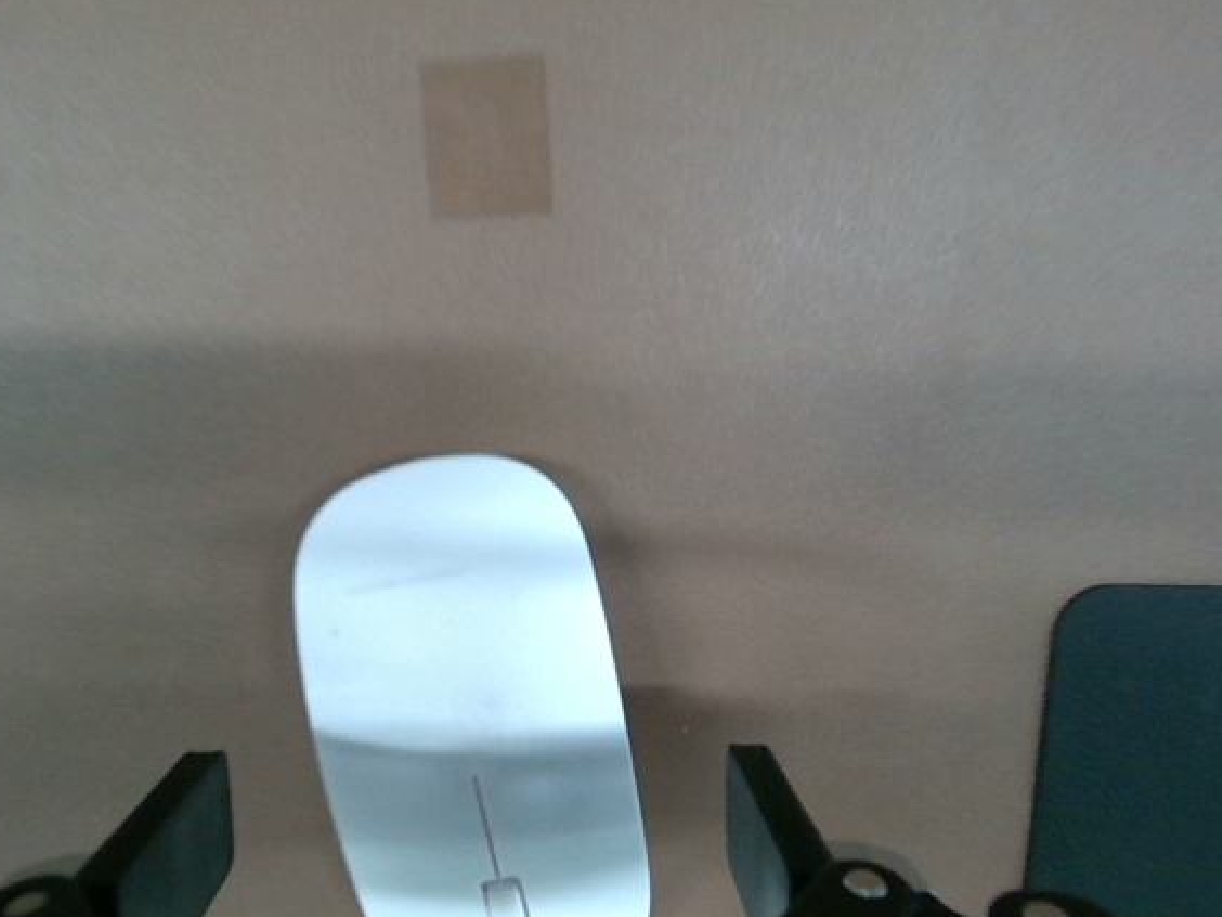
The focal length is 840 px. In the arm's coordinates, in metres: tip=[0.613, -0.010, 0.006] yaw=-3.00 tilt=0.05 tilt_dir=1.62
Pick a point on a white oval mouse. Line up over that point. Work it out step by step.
White oval mouse: at (469, 701)
Going straight down, the gripper lands at: (482, 764)
Gap right in the image ≈ -0.002 m
Gap up in the image ≈ 0.013 m
Image right, in the arm's axes = (cos(yaw), sin(yaw)) = (cos(-3.00), sin(-3.00)) = (-0.990, -0.141)
Image up, in the arm's axes = (-sin(yaw), cos(yaw)) = (0.141, -0.990)
Move = gap right · image right + gap up · image up = -0.002 · (-0.990, -0.141) + 0.013 · (0.141, -0.990) = (0.004, -0.013) m
Goal = tip + move = (0.613, -0.010) + (0.004, -0.013) = (0.617, -0.023) m
Length of the move = √(0.004² + (-0.013)²) = 0.014 m
Lined up already (within 0.02 m)? 0.014 < 0.02, so yes
